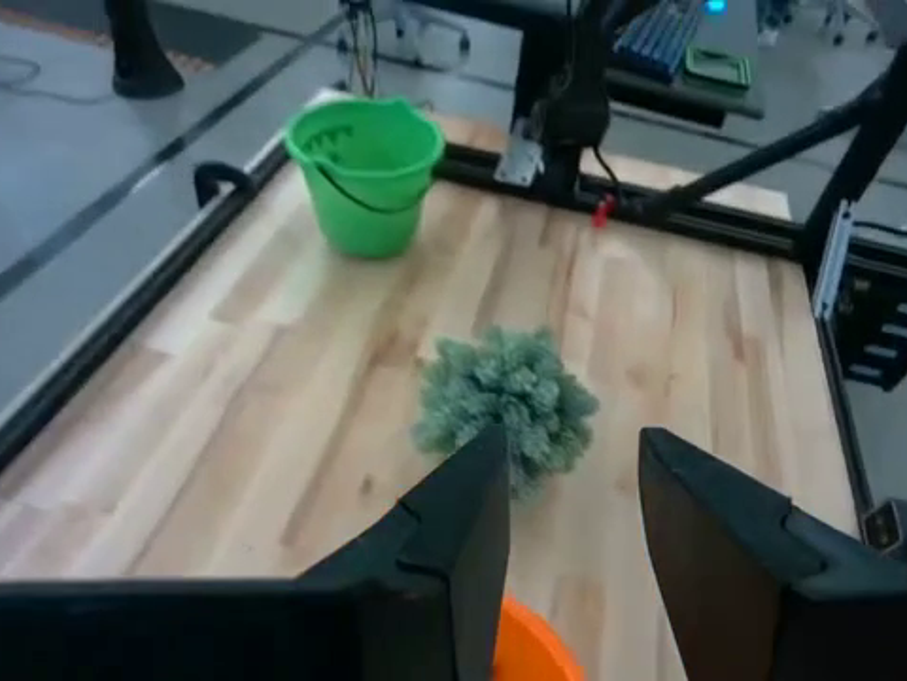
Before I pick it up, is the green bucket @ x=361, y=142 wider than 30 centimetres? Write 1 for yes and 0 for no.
0
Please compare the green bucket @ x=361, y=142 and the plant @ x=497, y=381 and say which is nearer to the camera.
The plant is in front.
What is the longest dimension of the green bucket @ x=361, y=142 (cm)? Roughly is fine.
It's 18 centimetres long.
